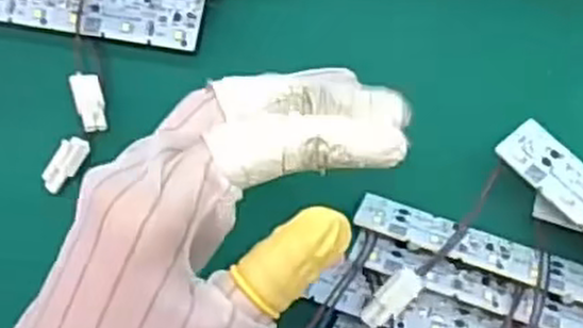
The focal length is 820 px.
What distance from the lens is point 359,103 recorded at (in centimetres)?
26.0

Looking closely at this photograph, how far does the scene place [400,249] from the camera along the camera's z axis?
0.327 m

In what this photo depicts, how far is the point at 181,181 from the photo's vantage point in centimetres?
22.5

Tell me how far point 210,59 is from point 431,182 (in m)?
0.111

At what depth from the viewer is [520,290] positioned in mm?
315

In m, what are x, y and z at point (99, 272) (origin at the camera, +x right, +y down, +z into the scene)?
(-0.052, 0.030, 0.225)

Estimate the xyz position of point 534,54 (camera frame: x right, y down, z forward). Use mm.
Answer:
(109, -48, 366)

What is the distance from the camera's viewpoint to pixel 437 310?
324 mm

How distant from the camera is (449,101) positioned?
364 mm

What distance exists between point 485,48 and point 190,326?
0.204 meters

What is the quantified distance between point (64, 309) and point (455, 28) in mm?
215

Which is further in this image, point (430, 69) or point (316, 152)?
point (430, 69)

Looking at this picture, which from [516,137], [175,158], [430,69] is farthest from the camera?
[430,69]

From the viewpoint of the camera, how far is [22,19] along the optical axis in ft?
1.236

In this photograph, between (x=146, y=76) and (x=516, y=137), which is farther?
(x=146, y=76)

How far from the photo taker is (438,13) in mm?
361

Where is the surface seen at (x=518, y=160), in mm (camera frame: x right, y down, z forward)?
(88, -1, 315)

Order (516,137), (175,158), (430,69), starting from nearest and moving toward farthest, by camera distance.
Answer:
1. (175,158)
2. (516,137)
3. (430,69)

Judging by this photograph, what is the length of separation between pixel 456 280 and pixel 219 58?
0.141 metres

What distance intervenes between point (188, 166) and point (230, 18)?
15.4 centimetres

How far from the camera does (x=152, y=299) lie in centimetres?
22.3
